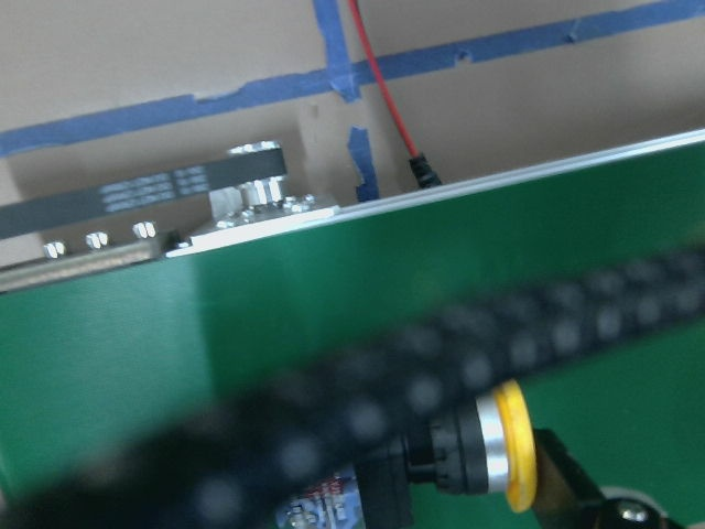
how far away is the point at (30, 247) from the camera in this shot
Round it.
Along the camera's viewing axis, the point at (30, 247) is 22 centimetres out.
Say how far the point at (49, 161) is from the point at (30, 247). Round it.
In the real scene, the point at (49, 161) and the point at (30, 247) are separated by 4 centimetres, point to point.
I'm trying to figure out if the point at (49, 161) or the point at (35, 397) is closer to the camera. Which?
Checking the point at (49, 161) against the point at (35, 397), the one with less depth is the point at (35, 397).
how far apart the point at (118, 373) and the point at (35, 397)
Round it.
The actual distance between the point at (118, 373) and the point at (35, 397) is close to 3 centimetres.
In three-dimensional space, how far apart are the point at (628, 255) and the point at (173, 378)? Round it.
The estimated distance from the point at (173, 378) to the point at (628, 255) is 16 centimetres.
